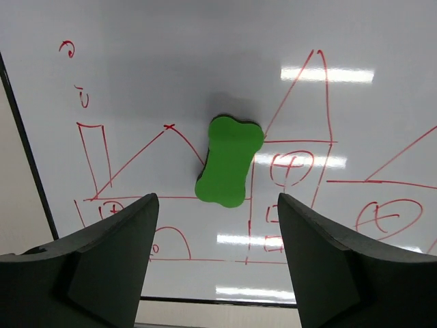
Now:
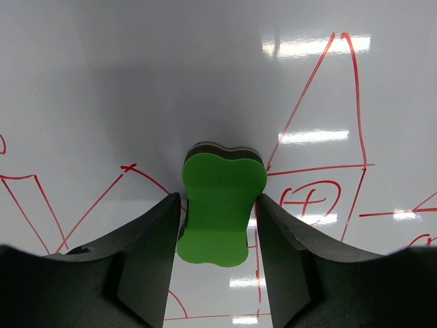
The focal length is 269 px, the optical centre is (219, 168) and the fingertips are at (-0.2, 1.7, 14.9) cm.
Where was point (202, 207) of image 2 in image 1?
[217, 156]
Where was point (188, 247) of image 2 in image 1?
[203, 188]
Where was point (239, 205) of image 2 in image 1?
[243, 158]
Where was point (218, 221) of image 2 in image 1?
[226, 168]
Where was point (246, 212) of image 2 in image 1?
[247, 165]
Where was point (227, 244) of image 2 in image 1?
[229, 186]
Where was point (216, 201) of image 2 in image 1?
[227, 153]
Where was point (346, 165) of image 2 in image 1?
[318, 140]
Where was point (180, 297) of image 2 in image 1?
[187, 238]
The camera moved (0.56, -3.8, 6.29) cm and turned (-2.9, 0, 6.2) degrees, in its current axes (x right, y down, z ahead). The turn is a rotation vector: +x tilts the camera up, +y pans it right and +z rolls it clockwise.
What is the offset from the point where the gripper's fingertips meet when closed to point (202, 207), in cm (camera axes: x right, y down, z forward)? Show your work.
Same point in image 1: (217, 156)
Lens distortion: small
With the camera's turn undone = (217, 156) rotated by (2.9, 0, -6.2) degrees = (215, 143)
Disparity in y = 143 - 207 = -64 px
Pixels from centre = 143 - 168 = -25 px
Depth = (focal length * move down - pixels from centre * move ahead) / disparity = (269 * (-3.8) - (-25) * 6.29) / (-64) = (-1022.2 - (-157.25)) / (-64) = -864.95 / (-64) = 13.5 cm
Right of the camera = (x - centre x) * depth / focal length = (202 - 219) * 13.5 / 269 = -0.9 cm
Down from the camera = (y - centre y) * depth / focal length = (207 - 168) * 13.5 / 269 = 2.0 cm
From the fingertips = (right, down, depth) - fingertips = (-0.9, 2.0, 13.5) - (-0.2, 1.7, 14.9) = (-0.7, 0.3, -1.4) cm
Between the fingers? yes
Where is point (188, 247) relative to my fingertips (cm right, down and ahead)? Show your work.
Same point in image 1: (203, 188)
Lens distortion: small
With the camera's turn undone = (203, 188) rotated by (2.9, 0, -6.2) degrees = (205, 176)
Disparity in y = 176 - 247 = -71 px
Pixels from centre = 176 - 168 = 8 px
Depth = (focal length * move down - pixels from centre * move ahead) / disparity = (269 * (-3.8) - 8 * 6.29) / (-71) = (-1022.2 - 50.32) / (-71) = -1072.52 / (-71) = 15.1 cm
Right of the camera = (x - centre x) * depth / focal length = (188 - 219) * 15.1 / 269 = -1.7 cm
Down from the camera = (y - centre y) * depth / focal length = (247 - 168) * 15.1 / 269 = 4.4 cm
From the fingertips = (right, down, depth) - fingertips = (-1.7, 4.4, 15.1) - (-0.2, 1.7, 14.9) = (-1.5, 2.7, 0.2) cm
Between the fingers? no
